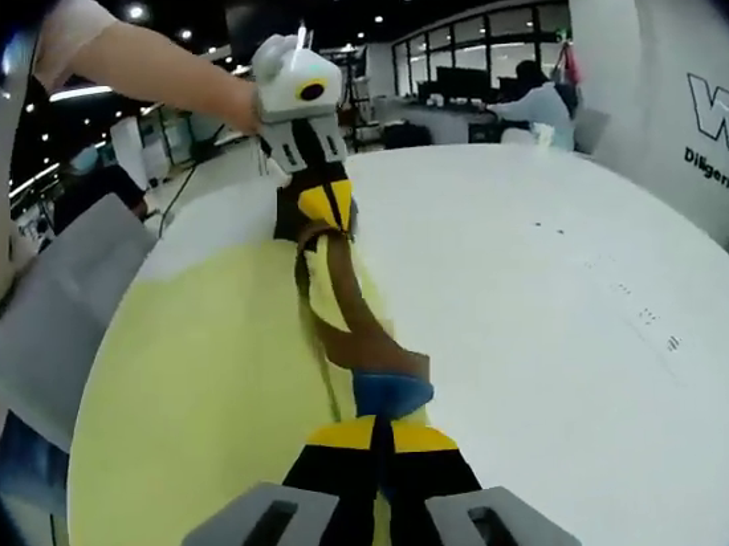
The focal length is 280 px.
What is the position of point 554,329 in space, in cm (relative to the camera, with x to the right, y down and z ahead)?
(15.4, 4.4, 18.7)

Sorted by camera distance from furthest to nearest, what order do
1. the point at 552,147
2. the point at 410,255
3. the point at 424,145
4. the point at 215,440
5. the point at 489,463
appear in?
the point at 424,145 > the point at 552,147 > the point at 410,255 > the point at 215,440 > the point at 489,463

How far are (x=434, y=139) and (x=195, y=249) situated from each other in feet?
8.01

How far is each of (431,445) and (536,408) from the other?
0.349 feet

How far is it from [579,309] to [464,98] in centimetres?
285.9

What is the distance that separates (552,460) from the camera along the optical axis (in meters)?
0.11

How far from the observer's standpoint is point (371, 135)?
13.459ft

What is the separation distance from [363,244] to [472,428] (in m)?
0.22

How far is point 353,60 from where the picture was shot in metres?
2.44

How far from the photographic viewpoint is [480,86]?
2.21m

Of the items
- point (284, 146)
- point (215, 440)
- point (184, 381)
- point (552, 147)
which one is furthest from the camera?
point (552, 147)

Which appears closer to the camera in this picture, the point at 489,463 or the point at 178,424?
the point at 489,463

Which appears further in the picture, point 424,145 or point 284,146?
point 424,145

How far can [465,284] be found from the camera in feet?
0.80

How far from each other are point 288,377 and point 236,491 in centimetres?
9.1

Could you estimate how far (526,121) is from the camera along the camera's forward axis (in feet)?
5.07

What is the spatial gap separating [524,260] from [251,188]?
1.819 ft

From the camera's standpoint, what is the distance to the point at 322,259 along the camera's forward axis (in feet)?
0.79

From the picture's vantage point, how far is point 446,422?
14.5 centimetres

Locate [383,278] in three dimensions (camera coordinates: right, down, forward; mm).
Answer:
(18, 6, 261)

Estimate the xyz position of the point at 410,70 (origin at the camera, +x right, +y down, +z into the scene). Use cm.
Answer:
(98.0, -470.1, 520.1)

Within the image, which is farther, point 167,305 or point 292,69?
point 167,305

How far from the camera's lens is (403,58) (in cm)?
499.6
